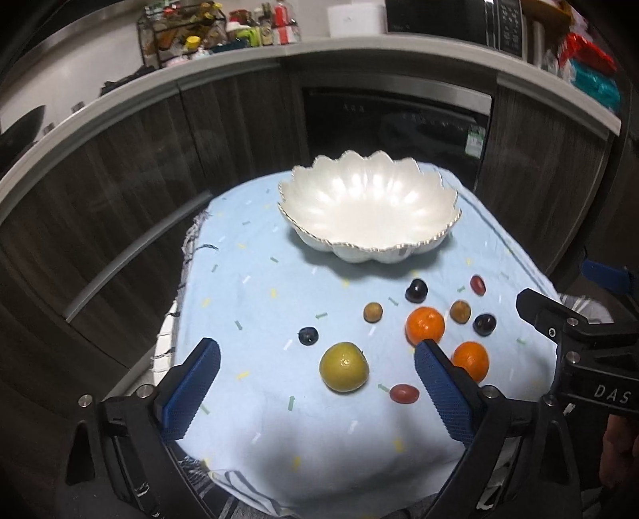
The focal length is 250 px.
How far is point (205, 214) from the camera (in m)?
0.446
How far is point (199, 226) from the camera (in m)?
0.429
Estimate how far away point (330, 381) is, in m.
0.206
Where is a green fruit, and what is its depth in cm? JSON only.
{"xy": [344, 367], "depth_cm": 20.3}
